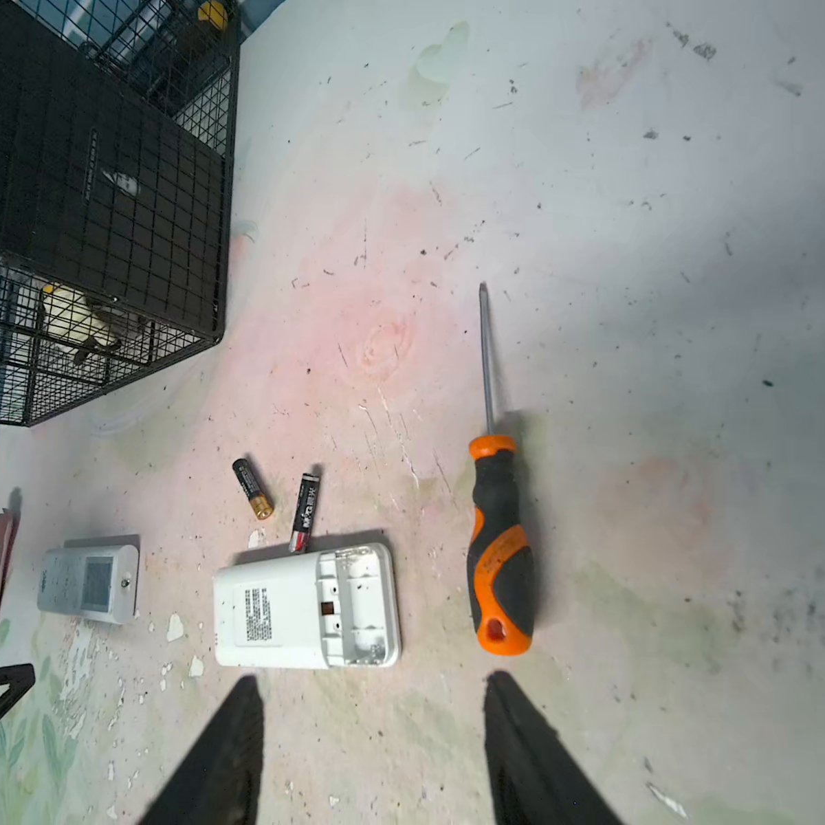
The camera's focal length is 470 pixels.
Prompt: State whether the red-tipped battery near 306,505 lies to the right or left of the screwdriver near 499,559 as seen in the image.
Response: Left

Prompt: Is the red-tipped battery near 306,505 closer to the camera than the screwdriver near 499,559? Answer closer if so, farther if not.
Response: Farther

